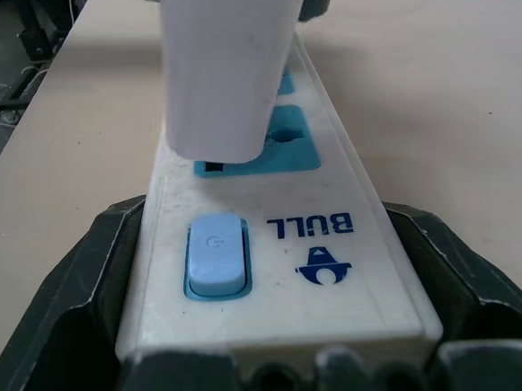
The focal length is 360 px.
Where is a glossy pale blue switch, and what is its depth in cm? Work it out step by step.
Position in the image: (215, 252)
Edges: (216, 214), (216, 297)
Apparent size = 297 − 214 = 83 px
Actual size ≈ 1.7 cm
Depth = focal length × actual size ÷ apparent size = 360 × 1.7 ÷ 83 = 7.4 cm
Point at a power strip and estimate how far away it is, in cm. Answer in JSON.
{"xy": [324, 257], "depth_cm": 6.8}
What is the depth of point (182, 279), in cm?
6.6
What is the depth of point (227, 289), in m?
0.064
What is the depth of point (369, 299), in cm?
6.1
